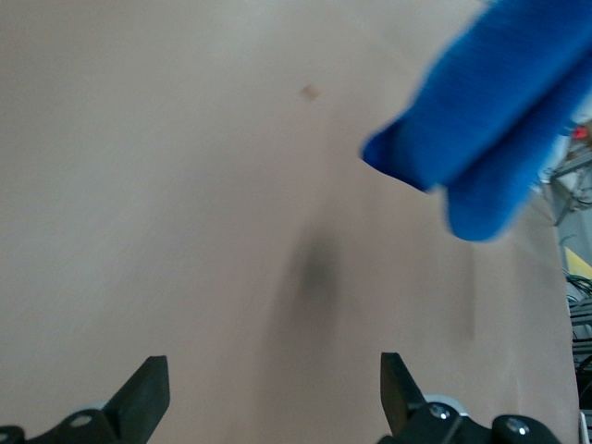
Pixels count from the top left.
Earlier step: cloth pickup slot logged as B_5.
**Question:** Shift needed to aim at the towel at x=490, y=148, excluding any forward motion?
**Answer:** Right 15.7 centimetres / up 11.2 centimetres.

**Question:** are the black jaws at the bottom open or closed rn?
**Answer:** The gripper is open, with a wide gap between the jaws.

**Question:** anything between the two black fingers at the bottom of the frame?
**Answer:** nothing, they're empty

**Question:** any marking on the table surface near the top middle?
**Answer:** Yes, there's a small brownish spot on the pale surface.

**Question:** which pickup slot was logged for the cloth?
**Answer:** The logged pickup slot was B_5.

